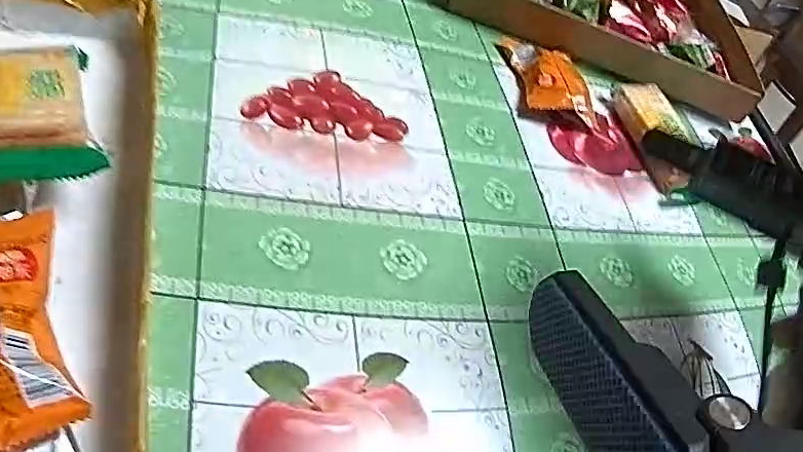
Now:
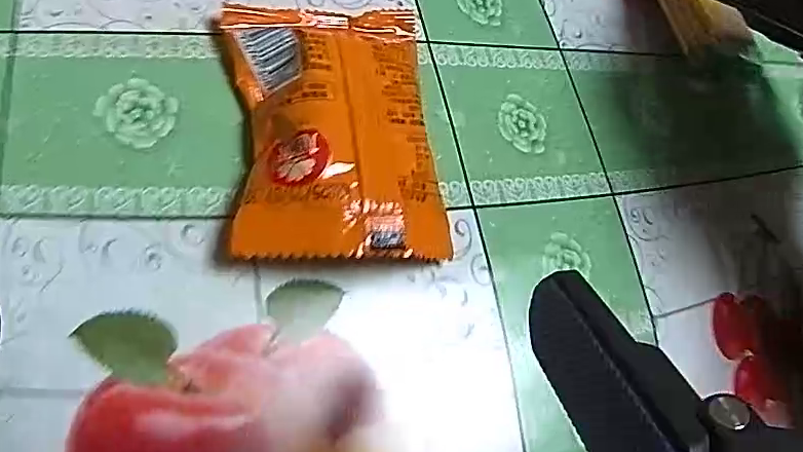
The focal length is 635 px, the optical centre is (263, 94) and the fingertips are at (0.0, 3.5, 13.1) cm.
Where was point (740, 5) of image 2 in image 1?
[711, 194]
